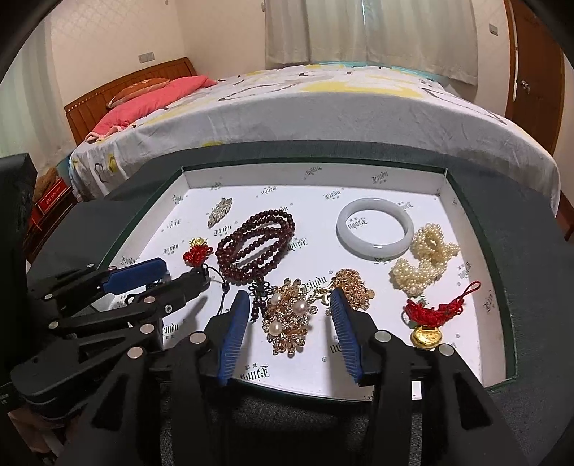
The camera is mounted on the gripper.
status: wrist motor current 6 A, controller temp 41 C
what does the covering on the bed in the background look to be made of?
fabric
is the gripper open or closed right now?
It's open, with a gap between the fingers.
Work out how far the point at (434, 343) is from the shallow box near (201, 179). Measure in m. A rough figure will do.
Approximately 0.30 m.
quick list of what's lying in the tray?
beaded jewelry pieces, a grey ring, red cord charms
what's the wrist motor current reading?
6 A
The point near (430, 320) is how far from the camera in m? A rough figure will do.
Approximately 0.11 m.
